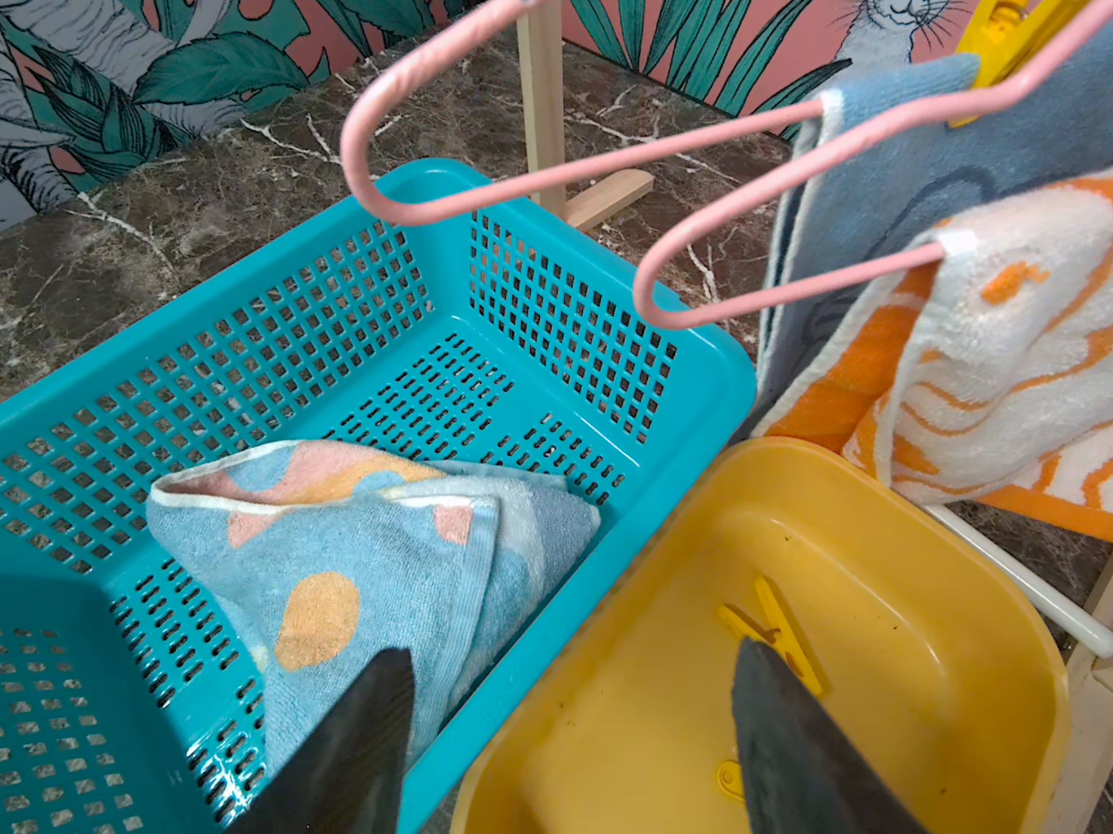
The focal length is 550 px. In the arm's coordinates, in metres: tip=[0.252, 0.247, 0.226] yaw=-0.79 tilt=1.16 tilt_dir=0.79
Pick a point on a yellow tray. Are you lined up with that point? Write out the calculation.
Yellow tray: at (933, 652)
Spot straight below the gripper: (567, 782)
Gap right in the image ≈ 0.186 m
Gap up in the image ≈ 0.052 m
Image right, in the arm's axes = (cos(yaw), sin(yaw)) = (cos(-0.79), sin(-0.79)) = (0.704, -0.710)
Image up, in the arm's axes = (-sin(yaw), cos(yaw)) = (0.710, 0.704)
Move = gap right * image right + gap up * image up = 0.186 * (0.704, -0.710) + 0.052 * (0.710, 0.704) = (0.168, -0.095) m
New position = tip + move = (0.252, 0.247) + (0.168, -0.095) = (0.420, 0.152) m
Distance to move = sqrt(0.168^2 + (-0.095)^2) = 0.193 m
Lined up (within 0.02 m)? 0.193 >= 0.02, so no
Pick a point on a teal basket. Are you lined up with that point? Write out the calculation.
Teal basket: at (27, 683)
Spot straight below the gripper: (567, 782)
Gap right in the image ≈ -0.245 m
Gap up in the image ≈ 0.028 m
Image right, in the arm's axes = (cos(yaw), sin(yaw)) = (cos(-0.79), sin(-0.79)) = (0.704, -0.710)
Image up, in the arm's axes = (-sin(yaw), cos(yaw)) = (0.710, 0.704)
Move = gap right * image right + gap up * image up = -0.245 * (0.704, -0.710) + 0.028 * (0.710, 0.704) = (-0.153, 0.194) m
New position = tip + move = (0.252, 0.247) + (-0.153, 0.194) = (0.099, 0.441) m
Distance to move = sqrt((-0.153)^2 + 0.194^2) = 0.247 m
Lined up (within 0.02 m)? 0.247 >= 0.02, so no
